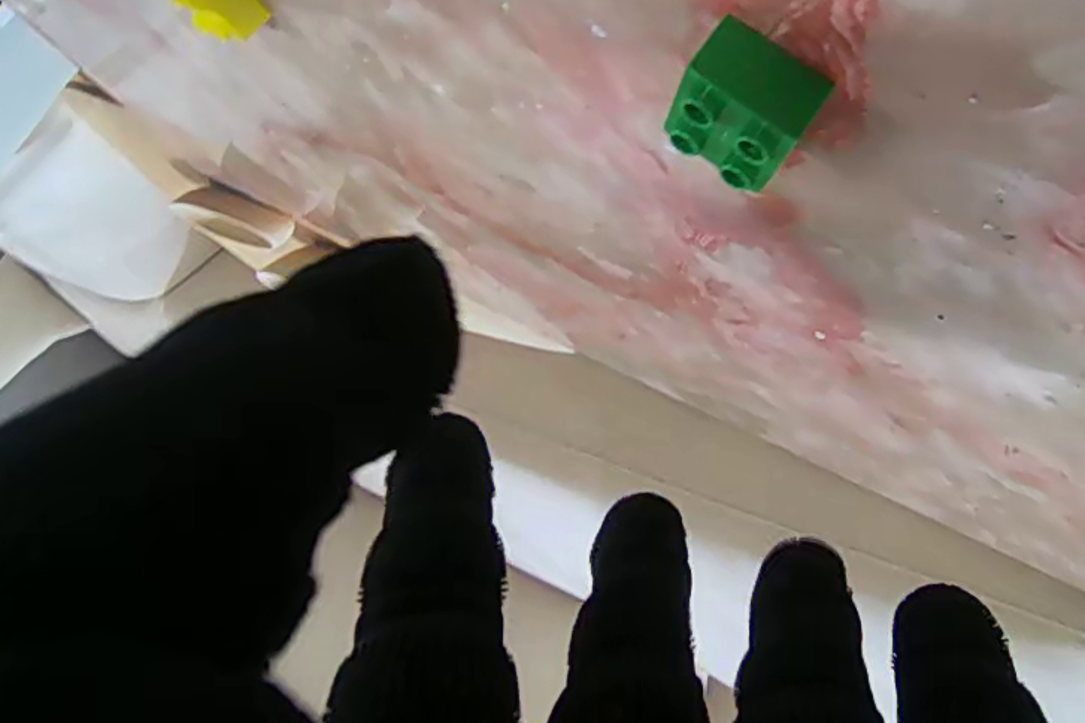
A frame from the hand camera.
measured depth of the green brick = 7 inches
